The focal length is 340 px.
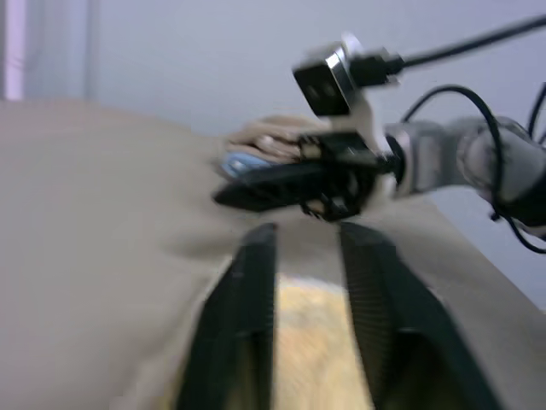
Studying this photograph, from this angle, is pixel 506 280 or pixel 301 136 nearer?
pixel 301 136

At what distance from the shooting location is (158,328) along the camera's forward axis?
0.556ft

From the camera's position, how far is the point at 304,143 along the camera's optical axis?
0.799ft

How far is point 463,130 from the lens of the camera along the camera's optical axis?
0.266 m

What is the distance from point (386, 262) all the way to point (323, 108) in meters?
0.184

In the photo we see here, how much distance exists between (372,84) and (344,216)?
0.301ft

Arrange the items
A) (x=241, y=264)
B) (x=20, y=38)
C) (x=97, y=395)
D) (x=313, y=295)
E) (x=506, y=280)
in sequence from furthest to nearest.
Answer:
(x=20, y=38) > (x=506, y=280) > (x=313, y=295) > (x=97, y=395) > (x=241, y=264)

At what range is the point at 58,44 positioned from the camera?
2.480 feet

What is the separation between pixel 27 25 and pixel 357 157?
0.863 m

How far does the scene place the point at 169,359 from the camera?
152mm

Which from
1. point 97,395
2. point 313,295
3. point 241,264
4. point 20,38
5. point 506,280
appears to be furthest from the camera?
point 20,38

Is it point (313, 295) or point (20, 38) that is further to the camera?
point (20, 38)

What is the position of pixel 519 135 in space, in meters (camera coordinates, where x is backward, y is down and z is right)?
(-0.253, -0.055, 0.189)

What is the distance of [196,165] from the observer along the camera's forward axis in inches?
17.50

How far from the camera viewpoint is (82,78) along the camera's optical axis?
0.777m

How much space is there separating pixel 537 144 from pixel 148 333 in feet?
0.982

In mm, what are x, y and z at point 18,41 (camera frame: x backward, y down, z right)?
(-725, -363, -556)

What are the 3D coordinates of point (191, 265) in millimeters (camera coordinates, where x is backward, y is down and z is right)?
(-230, 40, -56)

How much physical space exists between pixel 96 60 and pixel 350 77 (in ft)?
2.485

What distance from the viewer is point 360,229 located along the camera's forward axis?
0.091 metres

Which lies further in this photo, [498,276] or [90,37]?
[90,37]

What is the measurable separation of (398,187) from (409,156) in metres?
0.025

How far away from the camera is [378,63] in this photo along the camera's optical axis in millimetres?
201
